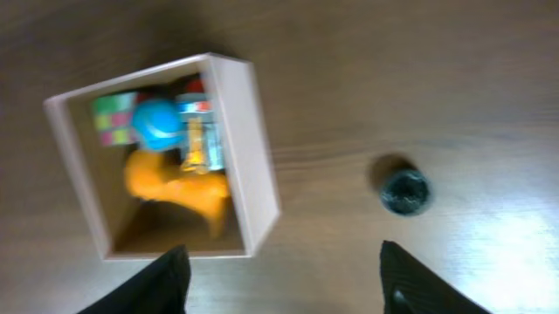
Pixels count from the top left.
> Compute the distance between the fingertips and the yellow toy seen at (158, 182). In centimeters, please.
26.5 cm
